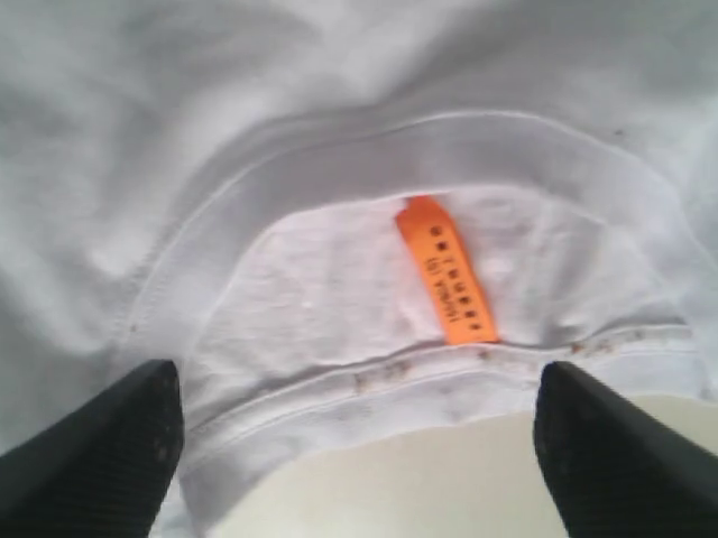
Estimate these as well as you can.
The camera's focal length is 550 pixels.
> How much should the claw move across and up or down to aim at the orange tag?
Right by 1.7 centimetres, up by 2.8 centimetres
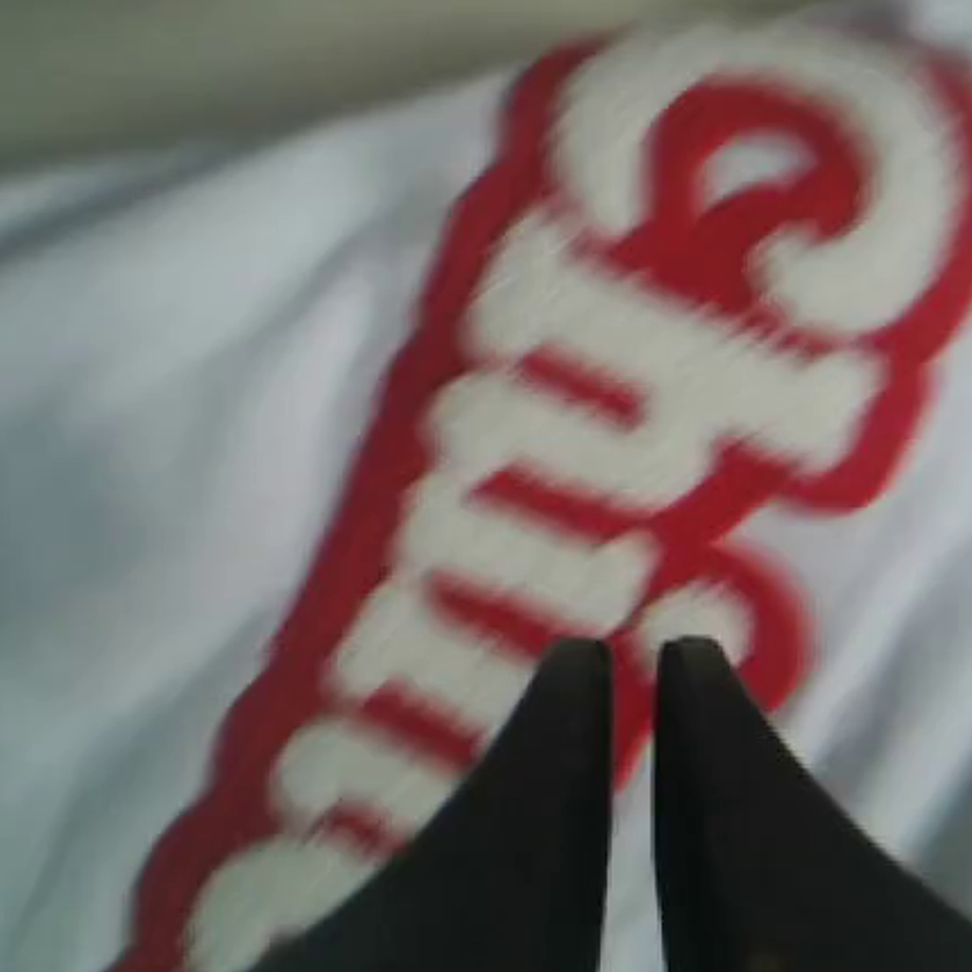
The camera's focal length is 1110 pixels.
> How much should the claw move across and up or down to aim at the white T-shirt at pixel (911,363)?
Right by 5.1 centimetres, up by 1.0 centimetres
